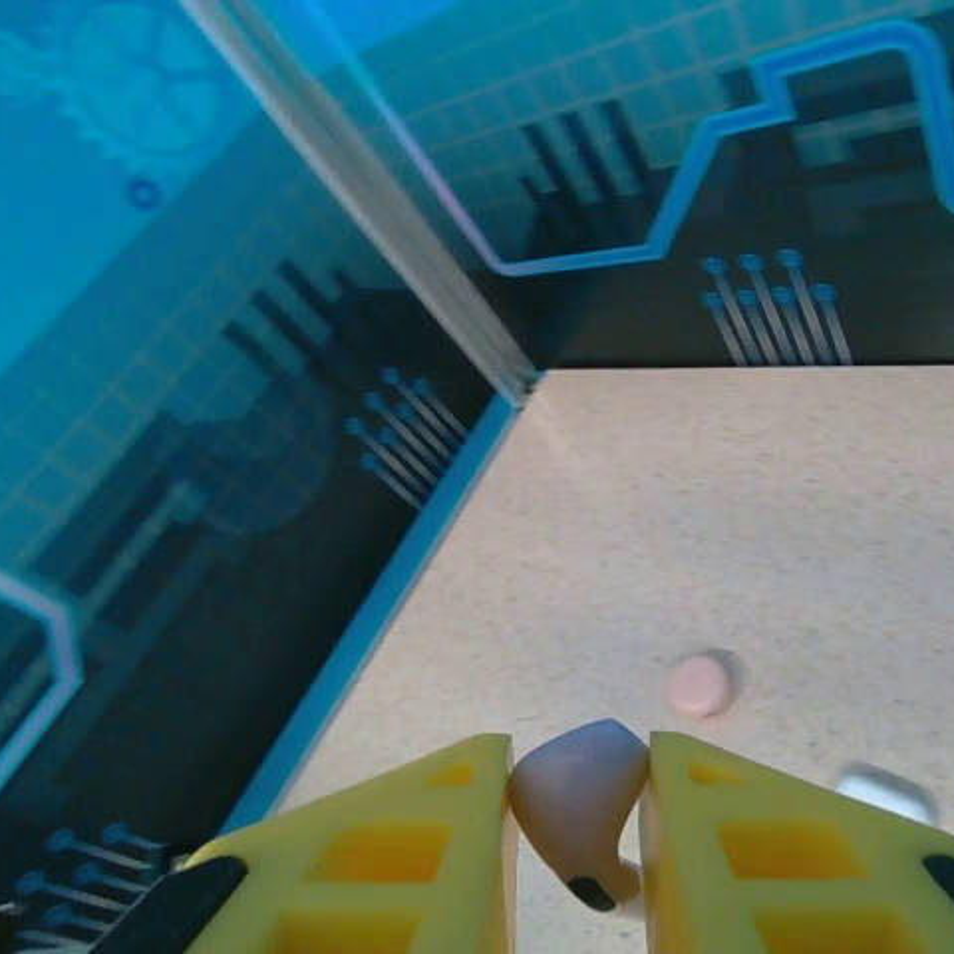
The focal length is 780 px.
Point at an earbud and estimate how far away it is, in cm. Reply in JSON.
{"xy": [575, 790], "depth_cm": 8.5}
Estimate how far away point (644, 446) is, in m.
0.793
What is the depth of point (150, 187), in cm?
68.0
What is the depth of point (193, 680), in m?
0.745
